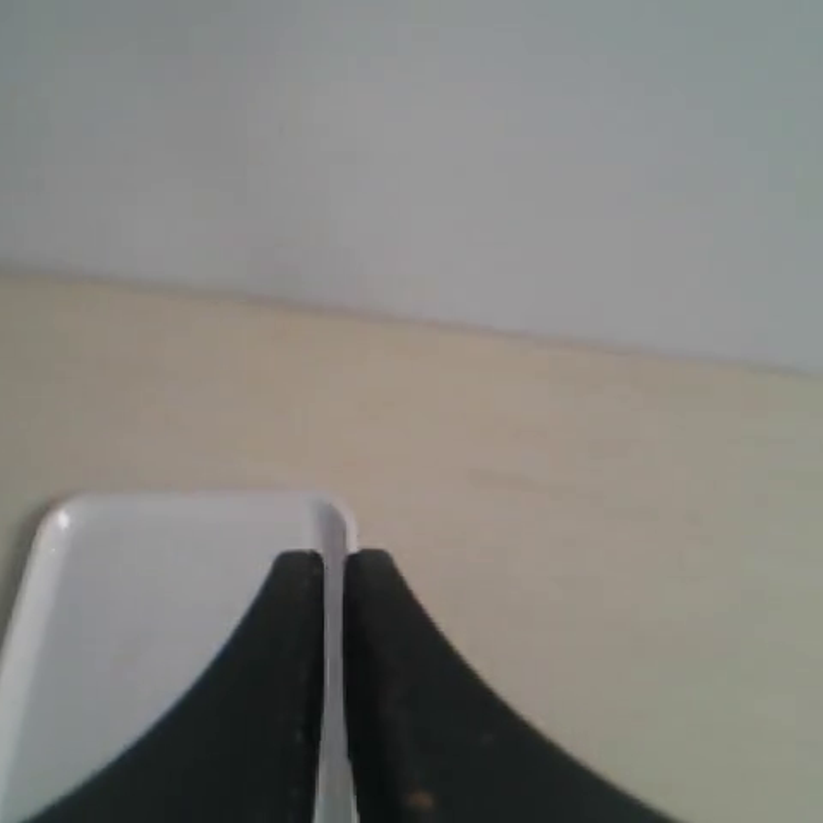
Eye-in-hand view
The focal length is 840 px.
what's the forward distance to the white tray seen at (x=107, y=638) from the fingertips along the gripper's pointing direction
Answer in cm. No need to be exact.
30 centimetres
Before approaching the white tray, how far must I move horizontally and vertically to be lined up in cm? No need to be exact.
left: 12 centimetres, down: 23 centimetres
